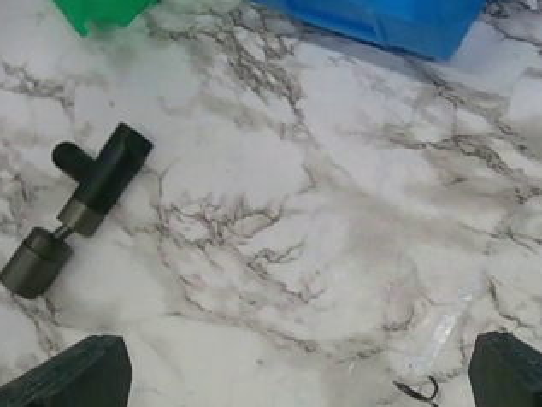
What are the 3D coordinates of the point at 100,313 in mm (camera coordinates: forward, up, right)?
(422, -69, -106)

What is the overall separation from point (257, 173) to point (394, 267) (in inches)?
4.32

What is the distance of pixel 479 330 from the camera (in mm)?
313

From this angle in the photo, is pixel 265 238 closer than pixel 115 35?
Yes

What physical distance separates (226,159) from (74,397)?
315 millimetres

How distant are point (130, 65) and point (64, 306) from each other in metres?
0.180

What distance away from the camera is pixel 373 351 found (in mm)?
333

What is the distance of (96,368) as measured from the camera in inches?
5.00

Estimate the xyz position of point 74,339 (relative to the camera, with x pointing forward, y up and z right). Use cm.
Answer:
(42.3, -8.5, -12.2)

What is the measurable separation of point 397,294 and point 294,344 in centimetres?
6.1

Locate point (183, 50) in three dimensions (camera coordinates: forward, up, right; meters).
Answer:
(0.483, 0.105, -0.059)

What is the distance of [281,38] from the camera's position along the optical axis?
17.60 inches

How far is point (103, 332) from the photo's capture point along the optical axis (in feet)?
1.361

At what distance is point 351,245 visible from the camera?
1.191 feet

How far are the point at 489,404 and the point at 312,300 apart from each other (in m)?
0.229

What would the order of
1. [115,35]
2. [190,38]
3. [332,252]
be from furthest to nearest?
[115,35]
[190,38]
[332,252]

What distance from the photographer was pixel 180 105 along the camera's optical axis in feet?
1.521

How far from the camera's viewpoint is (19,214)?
0.491 m

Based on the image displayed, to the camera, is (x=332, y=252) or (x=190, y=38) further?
(x=190, y=38)

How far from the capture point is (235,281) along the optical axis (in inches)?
15.24

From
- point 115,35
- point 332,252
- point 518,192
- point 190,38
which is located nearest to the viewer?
point 518,192

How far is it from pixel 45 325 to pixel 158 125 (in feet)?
0.493

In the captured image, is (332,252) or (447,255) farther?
(332,252)
